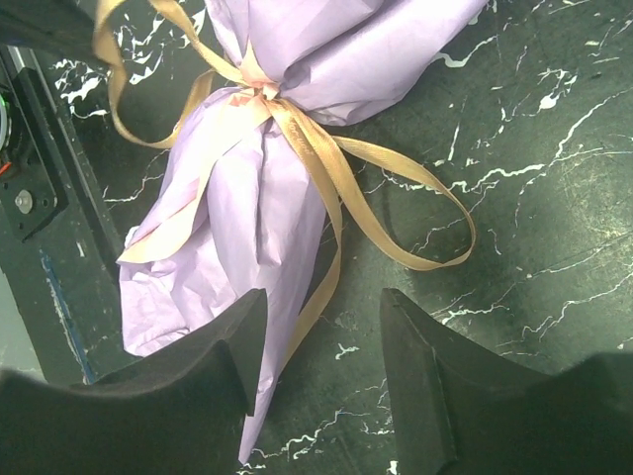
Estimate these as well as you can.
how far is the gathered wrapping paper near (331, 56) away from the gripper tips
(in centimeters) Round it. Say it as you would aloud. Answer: Ten centimetres
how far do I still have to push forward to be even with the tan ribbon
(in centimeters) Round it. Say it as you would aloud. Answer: Seven centimetres
